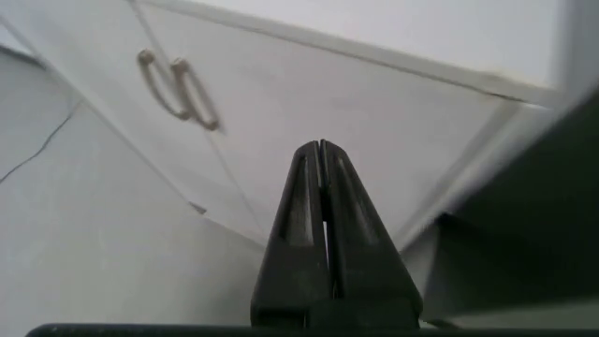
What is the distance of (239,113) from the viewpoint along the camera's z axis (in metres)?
0.357

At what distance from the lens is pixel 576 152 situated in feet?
1.445

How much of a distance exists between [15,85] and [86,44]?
1519 millimetres

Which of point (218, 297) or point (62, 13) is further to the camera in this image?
point (218, 297)

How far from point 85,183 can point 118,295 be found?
18.20 inches

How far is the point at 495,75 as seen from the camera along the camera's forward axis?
198 mm

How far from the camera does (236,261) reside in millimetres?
1021

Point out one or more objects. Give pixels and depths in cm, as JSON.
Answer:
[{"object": "handles", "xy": [191, 90], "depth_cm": 35.5}]

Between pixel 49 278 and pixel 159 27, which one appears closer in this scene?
pixel 159 27

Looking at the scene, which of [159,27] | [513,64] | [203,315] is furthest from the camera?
[203,315]

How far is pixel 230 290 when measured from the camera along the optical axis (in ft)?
3.237

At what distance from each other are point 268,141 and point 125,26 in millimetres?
190

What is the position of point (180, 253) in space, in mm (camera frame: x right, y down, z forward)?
(-402, 295, 1048)

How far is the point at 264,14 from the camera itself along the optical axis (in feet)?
0.776

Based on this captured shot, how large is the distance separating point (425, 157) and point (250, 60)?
178 mm

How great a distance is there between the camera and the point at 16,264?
3.511ft

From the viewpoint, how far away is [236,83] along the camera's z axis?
309mm

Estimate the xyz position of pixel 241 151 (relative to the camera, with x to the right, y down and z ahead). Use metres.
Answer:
(-0.080, -0.022, 0.440)
